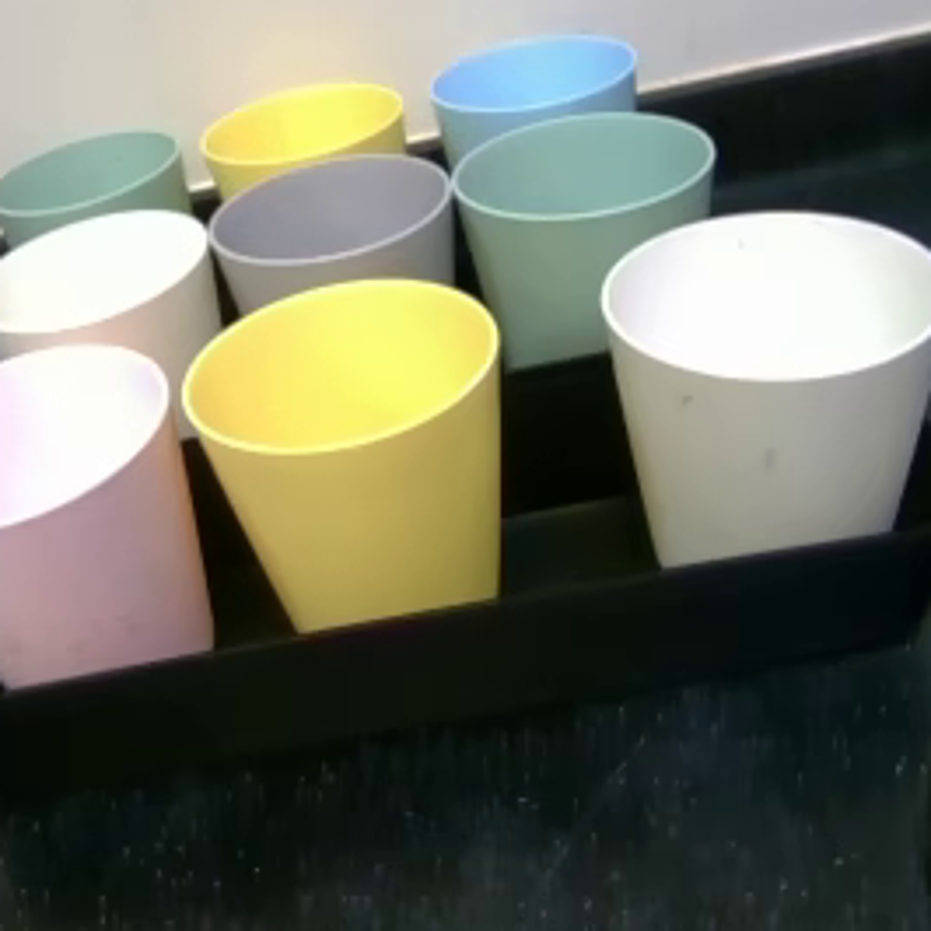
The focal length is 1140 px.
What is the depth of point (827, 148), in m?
0.509
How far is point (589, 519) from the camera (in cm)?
33.8
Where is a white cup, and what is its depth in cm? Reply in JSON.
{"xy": [778, 313], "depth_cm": 30.1}
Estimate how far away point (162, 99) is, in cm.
50.3
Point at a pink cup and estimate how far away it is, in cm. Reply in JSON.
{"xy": [22, 474], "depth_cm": 30.3}
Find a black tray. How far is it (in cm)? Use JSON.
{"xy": [607, 621], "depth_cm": 26.6}
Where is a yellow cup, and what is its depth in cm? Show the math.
Pixel: (341, 400)
Opposite edges: (327, 289), (386, 613)
Size in the image = √((386 − 327)² + (613 − 289)²) = 329 px
True size ≈ 8.7 cm
Depth = focal length × true size / size in the image = 1140 × 8.7 / 329 = 30.1 cm
